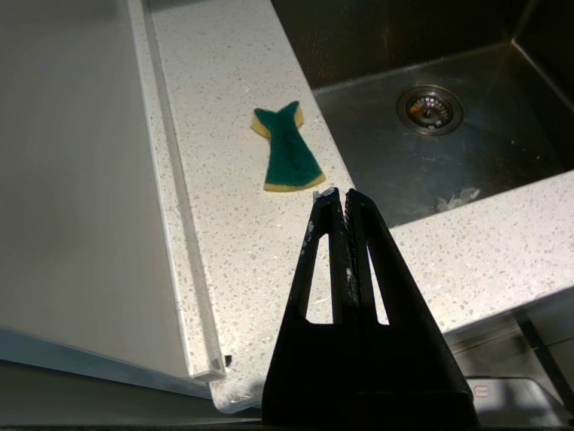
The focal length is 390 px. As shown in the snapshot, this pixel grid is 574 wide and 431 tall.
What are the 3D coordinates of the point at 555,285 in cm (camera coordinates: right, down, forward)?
(21.6, 5.6, 29.9)

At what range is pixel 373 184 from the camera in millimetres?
588

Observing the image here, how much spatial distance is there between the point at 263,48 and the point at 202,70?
2.96 inches

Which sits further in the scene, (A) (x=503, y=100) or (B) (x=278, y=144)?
(A) (x=503, y=100)

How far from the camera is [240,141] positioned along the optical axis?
0.390 metres

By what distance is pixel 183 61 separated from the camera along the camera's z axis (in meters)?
0.450

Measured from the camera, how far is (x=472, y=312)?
0.969 ft

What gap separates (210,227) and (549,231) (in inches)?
11.46

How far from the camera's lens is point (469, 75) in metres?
0.697

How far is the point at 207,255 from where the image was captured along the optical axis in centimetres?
33.1

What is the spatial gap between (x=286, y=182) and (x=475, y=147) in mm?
408

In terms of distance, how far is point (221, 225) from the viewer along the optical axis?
344mm

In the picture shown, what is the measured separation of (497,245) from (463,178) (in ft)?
0.993

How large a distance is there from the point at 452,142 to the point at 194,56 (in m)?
0.420

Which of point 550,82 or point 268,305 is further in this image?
point 550,82

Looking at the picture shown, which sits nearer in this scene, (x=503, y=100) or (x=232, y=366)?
(x=232, y=366)

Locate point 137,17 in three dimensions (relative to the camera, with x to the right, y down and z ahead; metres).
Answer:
(-0.166, -0.221, 0.447)

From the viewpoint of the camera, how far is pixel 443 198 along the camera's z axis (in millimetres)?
576

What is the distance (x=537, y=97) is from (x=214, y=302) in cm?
66.6

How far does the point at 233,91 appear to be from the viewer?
423mm

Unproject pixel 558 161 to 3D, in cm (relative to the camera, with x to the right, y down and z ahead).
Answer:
(43.2, -8.6, 59.6)
